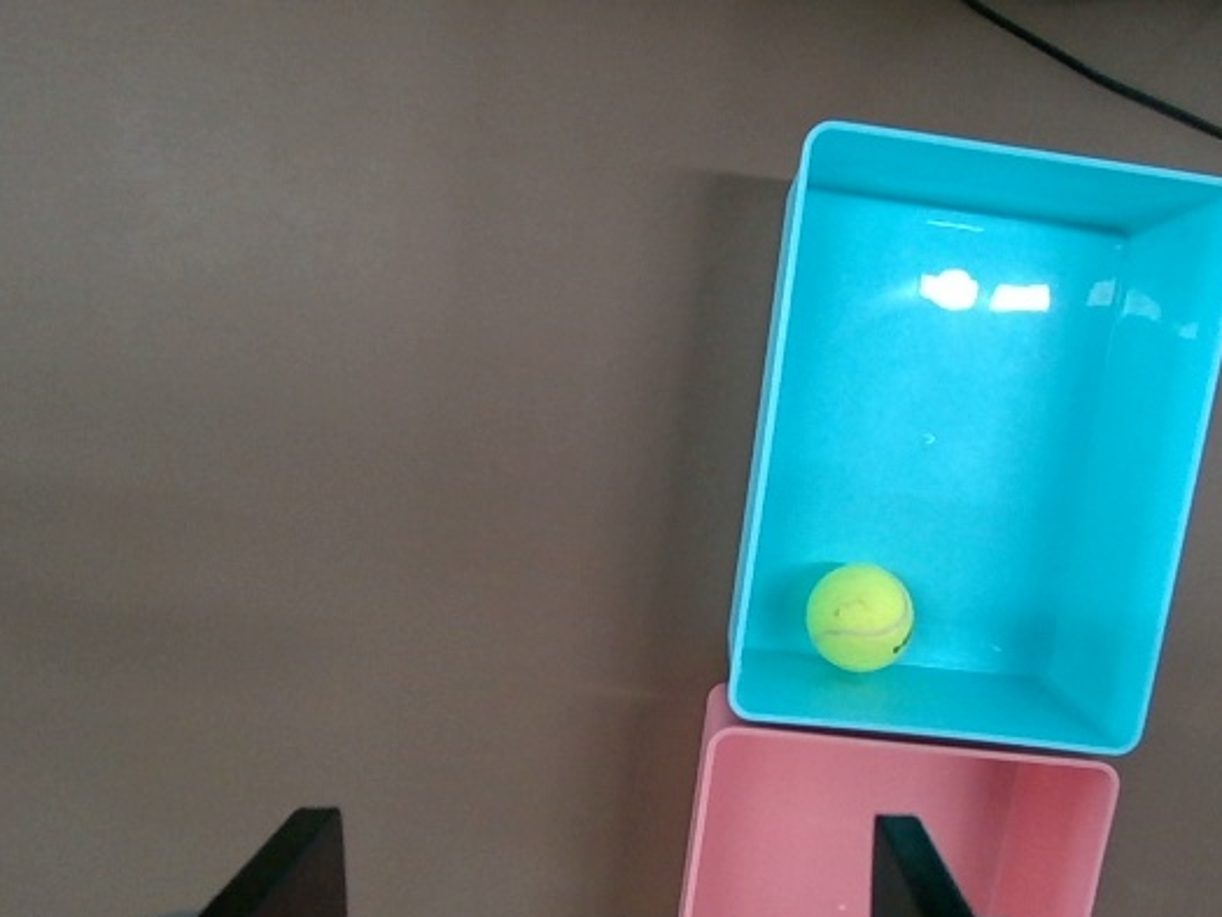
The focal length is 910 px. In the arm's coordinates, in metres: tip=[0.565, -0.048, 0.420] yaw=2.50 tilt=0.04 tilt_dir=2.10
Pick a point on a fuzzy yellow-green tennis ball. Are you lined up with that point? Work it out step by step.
Fuzzy yellow-green tennis ball: pixel (859, 619)
Going straight down, the gripper lands at: (630, 515)
Error right in the image ≈ 0.138 m
Error up in the image ≈ -0.060 m
Image right, in the arm's axes = (cos(yaw), sin(yaw)) = (cos(2.50), sin(2.50)) = (-0.801, 0.598)
Image up, in the arm's axes = (-sin(yaw), cos(yaw)) = (-0.598, -0.801)
Move = error right · image right + error up · image up = 0.138 · (-0.801, 0.598) + (-0.060) · (-0.598, -0.801) = (-0.075, 0.131) m
Target = tip + move = (0.565, -0.048) + (-0.075, 0.131) = (0.490, 0.083) m
Length of the move = √((-0.075)² + 0.131²) = 0.151 m
Lined up (within 0.02 m)? 0.151 ≥ 0.02, so no
